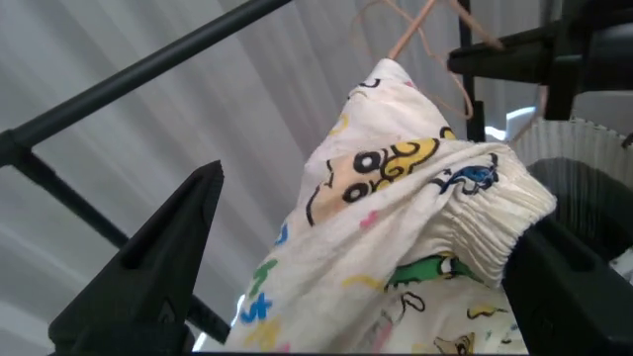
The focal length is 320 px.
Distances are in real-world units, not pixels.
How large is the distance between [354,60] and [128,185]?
2.856ft

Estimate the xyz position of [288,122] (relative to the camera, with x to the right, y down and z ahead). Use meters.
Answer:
(-0.094, -0.203, 1.169)

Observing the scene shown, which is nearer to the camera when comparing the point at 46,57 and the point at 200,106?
the point at 46,57

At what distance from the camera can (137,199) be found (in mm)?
1045

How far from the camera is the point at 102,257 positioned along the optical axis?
1.068 meters

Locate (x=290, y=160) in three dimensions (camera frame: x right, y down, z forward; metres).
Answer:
(-0.093, -0.068, 1.259)

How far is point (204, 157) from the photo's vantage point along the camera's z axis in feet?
3.495

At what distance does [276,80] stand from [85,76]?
0.525 m

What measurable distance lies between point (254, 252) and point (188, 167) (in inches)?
21.03

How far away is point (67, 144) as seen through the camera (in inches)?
33.97

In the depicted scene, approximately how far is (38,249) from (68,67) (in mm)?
563

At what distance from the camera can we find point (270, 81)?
3.457 feet

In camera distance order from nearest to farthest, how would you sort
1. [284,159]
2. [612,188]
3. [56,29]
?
[56,29] → [612,188] → [284,159]

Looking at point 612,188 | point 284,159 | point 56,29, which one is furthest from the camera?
point 284,159

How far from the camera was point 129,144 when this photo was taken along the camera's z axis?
0.942 meters

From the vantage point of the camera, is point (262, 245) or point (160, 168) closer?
point (160, 168)

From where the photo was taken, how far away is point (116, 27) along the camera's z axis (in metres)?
0.783

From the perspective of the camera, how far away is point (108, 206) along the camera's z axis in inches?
39.25

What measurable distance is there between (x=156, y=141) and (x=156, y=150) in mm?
30

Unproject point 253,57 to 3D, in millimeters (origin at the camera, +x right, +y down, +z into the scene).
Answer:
(-186, -370, 988)

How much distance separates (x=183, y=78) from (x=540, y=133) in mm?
1099

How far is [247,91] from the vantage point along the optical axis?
3.401ft

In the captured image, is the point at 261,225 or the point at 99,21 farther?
the point at 261,225
